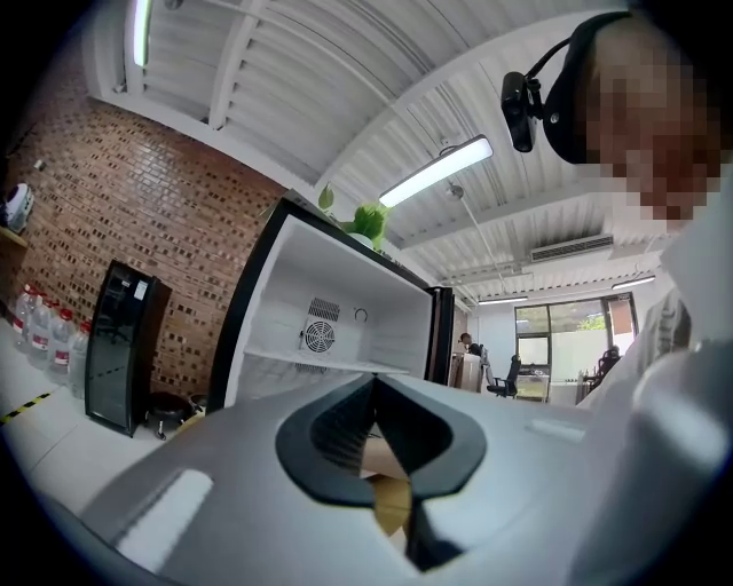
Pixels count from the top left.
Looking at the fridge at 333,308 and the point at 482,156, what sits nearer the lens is the fridge at 333,308.
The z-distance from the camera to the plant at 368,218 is four hundred forty millimetres.
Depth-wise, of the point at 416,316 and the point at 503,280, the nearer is the point at 416,316.
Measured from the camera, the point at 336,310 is four hundred eighty millimetres away.
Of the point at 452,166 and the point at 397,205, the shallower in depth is the point at 452,166.
